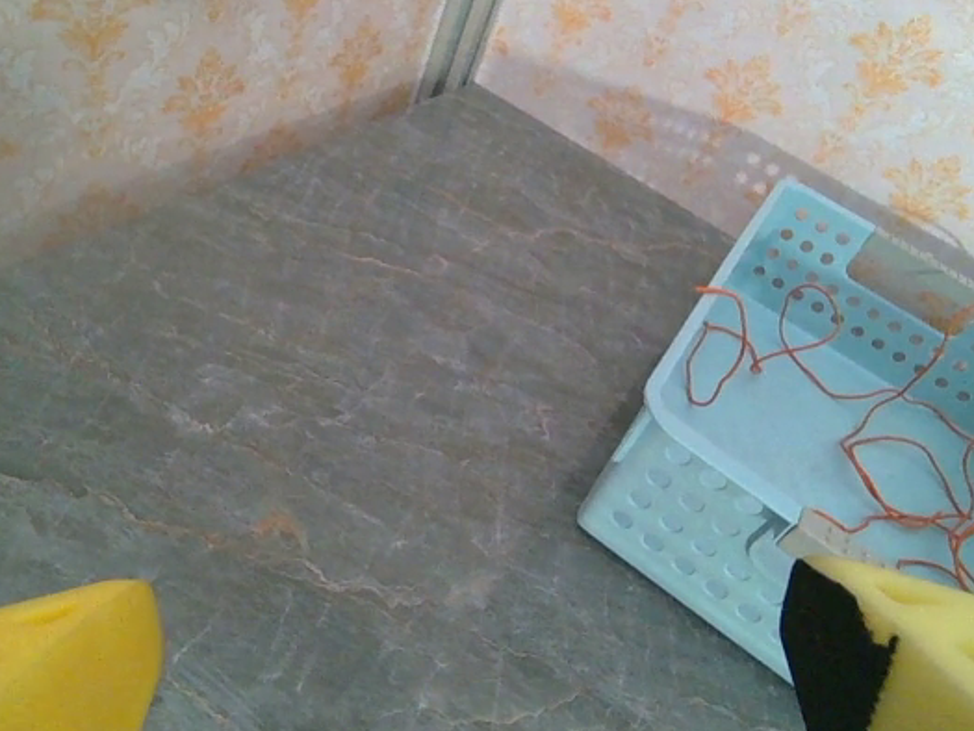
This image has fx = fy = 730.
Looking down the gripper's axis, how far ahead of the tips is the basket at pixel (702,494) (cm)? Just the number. 14.3
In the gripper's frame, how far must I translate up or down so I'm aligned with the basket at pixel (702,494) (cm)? down 9.7
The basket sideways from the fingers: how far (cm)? right 8.4
